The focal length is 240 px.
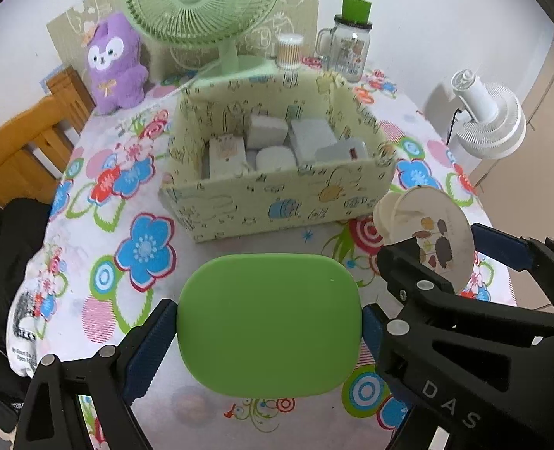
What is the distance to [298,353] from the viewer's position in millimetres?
99

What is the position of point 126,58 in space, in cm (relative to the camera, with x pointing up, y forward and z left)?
(33.2, 30.8, 28.5)

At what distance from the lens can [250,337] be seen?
101 mm

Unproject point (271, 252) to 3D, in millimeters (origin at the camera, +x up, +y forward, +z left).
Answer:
(-29, 249, 5)

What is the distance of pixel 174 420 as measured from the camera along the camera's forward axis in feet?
0.530

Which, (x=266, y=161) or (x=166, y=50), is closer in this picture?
(x=266, y=161)

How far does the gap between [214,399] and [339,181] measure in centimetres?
23.1

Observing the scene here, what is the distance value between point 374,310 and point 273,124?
0.246m

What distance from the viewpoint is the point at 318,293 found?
0.108 metres

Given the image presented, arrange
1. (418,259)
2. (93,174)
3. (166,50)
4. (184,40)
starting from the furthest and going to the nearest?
1. (166,50)
2. (93,174)
3. (184,40)
4. (418,259)

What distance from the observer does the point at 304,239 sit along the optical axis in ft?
0.839

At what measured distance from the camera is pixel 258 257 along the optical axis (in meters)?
0.113

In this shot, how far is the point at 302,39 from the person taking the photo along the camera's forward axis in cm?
38.5

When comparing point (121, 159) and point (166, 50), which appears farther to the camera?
point (166, 50)

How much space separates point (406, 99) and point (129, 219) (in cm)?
56.1

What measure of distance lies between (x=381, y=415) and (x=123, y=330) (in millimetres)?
291

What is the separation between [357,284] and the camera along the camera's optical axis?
23.3cm

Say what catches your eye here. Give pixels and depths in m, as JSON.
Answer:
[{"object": "smooth green rounded-rectangle plastic case", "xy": [270, 325], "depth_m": 0.103}, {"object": "flower-print bench", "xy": [119, 206], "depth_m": 0.275}]
